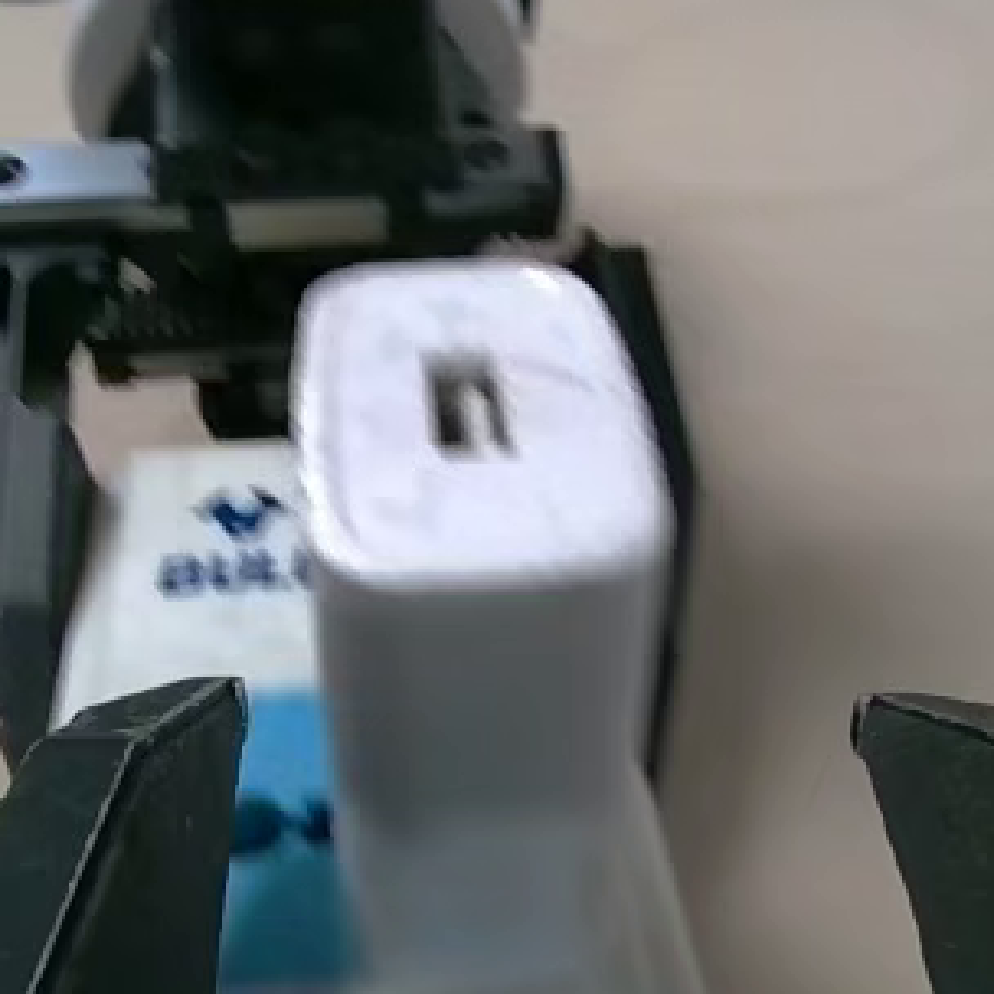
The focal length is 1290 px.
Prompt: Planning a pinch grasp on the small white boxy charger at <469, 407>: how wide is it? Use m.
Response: Approx. 0.024 m

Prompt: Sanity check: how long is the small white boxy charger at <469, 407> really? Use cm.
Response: Approx. 6.1 cm

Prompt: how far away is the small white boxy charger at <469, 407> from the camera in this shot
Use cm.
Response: Approx. 10.1 cm

